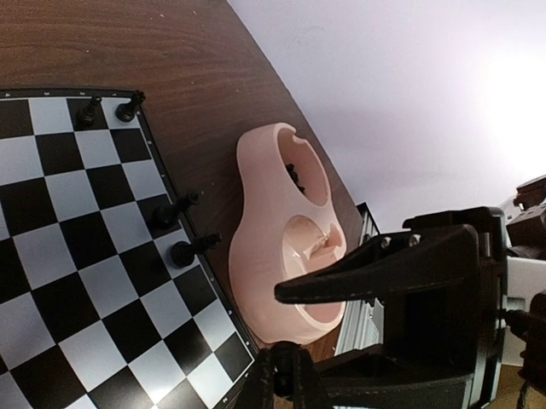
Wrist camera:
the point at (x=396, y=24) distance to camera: 54.2 cm
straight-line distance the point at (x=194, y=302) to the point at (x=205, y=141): 19.0 cm
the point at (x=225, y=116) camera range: 37.1 cm
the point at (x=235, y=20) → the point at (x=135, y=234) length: 60.7 cm
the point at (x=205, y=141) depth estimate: 31.5 cm
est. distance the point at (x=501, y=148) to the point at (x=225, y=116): 66.2 cm
